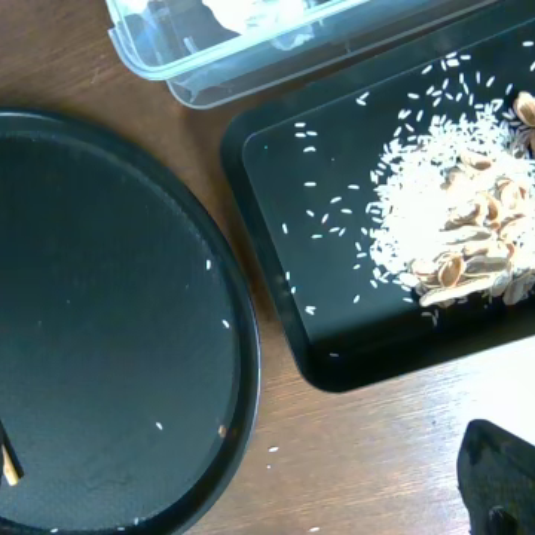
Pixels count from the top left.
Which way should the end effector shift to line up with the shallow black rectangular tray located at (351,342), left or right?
Right.

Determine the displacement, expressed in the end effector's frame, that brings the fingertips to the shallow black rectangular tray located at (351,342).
8.6cm to the right; 11.9cm down; 21.5cm forward.

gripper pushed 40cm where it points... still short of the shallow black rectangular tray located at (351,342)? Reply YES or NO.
NO.

